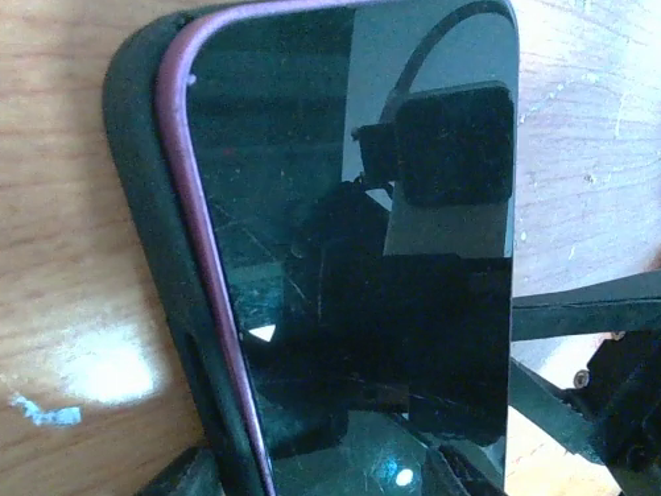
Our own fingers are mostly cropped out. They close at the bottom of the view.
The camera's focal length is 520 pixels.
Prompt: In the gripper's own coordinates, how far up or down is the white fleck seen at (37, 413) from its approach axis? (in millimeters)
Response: 24 mm up

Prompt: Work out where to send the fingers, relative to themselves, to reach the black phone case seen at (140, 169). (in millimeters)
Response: 24 mm to the left, 57 mm up and 3 mm back

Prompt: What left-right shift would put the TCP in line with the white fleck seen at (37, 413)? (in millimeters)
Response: 41 mm to the left

